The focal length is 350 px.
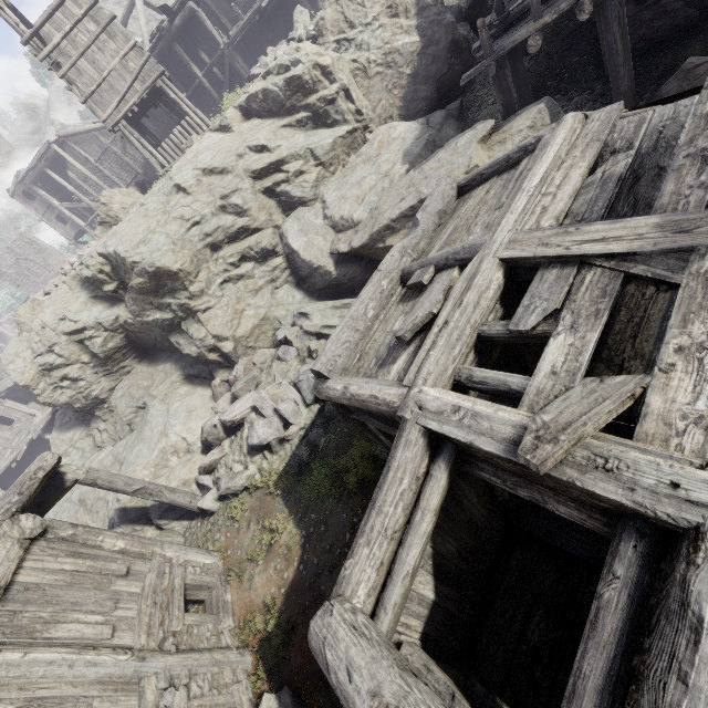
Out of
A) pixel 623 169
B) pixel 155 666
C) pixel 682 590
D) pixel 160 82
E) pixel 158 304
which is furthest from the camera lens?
pixel 160 82

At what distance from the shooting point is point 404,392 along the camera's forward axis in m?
3.78

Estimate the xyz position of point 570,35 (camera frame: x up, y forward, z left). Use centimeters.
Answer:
(1068, 1189, -726)

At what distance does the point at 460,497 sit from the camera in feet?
13.4

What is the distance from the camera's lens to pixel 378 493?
346 cm

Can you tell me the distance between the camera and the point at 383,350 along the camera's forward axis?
16.7ft

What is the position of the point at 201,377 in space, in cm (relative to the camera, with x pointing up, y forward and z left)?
(-93, 1388, 597)

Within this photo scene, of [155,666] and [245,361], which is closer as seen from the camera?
[155,666]

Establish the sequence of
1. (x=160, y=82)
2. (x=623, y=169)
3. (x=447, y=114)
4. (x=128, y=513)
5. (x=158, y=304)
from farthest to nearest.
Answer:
(x=160, y=82)
(x=447, y=114)
(x=158, y=304)
(x=128, y=513)
(x=623, y=169)

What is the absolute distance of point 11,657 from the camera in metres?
4.70

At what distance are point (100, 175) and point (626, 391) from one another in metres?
44.1

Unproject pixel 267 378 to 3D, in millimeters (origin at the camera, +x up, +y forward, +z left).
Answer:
(-764, 10867, 2666)

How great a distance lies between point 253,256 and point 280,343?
132 inches

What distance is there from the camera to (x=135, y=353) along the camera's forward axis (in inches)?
582

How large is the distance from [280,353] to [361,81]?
38.0 feet

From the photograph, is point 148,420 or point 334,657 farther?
point 148,420

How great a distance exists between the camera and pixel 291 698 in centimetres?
591

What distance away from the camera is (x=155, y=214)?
1250cm

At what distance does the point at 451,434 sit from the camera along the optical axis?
10.3ft

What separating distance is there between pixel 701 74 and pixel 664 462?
967 cm

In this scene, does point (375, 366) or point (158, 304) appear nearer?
point (375, 366)

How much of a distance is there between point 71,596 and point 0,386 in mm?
26815

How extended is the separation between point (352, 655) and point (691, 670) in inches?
82.2
